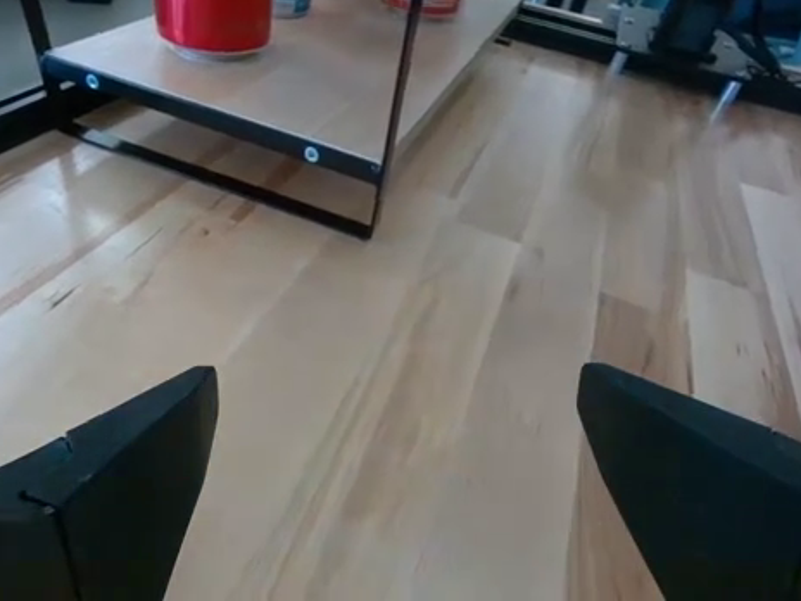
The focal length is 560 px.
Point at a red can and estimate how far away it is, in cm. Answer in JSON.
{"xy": [213, 11], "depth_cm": 29.8}
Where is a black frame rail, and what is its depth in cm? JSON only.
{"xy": [63, 71], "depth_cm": 29.8}
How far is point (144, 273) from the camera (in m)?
0.25
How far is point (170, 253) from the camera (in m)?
0.26
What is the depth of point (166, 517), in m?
0.08
